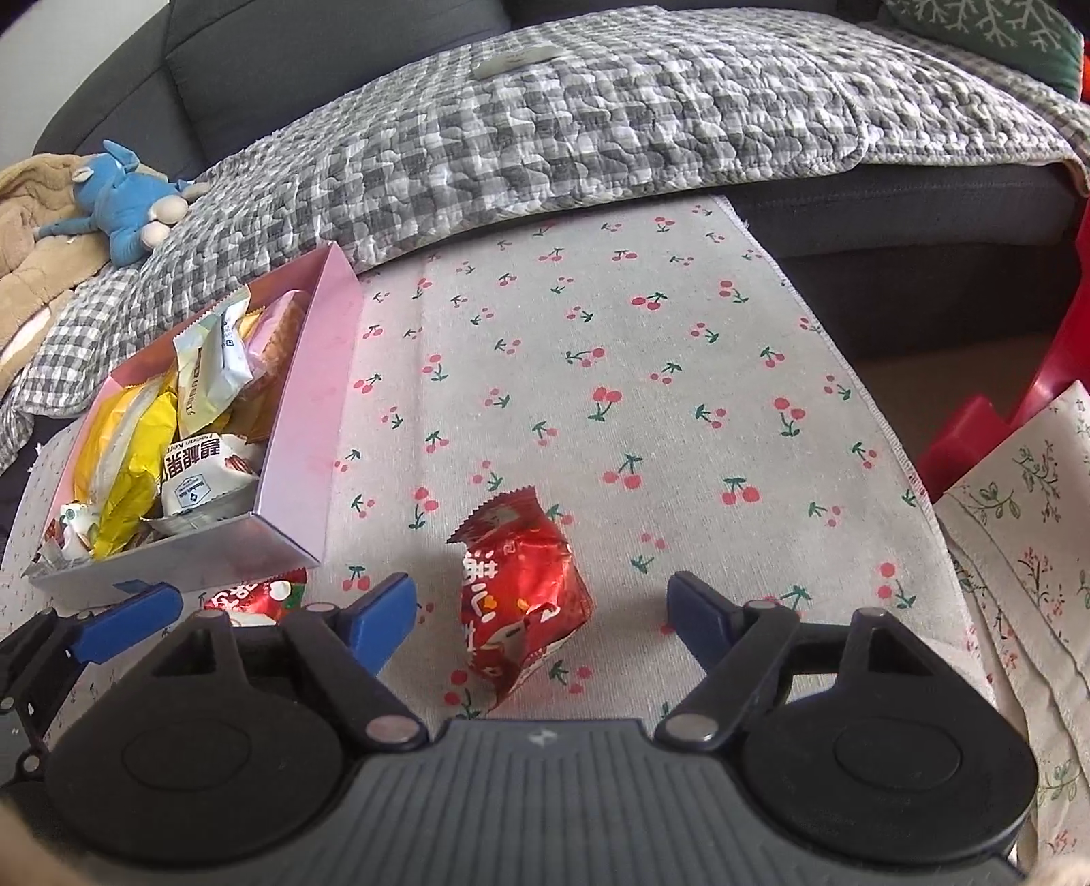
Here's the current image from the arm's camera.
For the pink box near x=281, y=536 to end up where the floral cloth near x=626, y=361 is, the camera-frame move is 0.140 m to the right, 0.075 m up and 0.044 m forward.
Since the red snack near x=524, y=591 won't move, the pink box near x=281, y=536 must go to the right in the image to meet it.
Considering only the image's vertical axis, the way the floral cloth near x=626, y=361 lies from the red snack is up.
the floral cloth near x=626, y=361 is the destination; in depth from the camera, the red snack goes farther
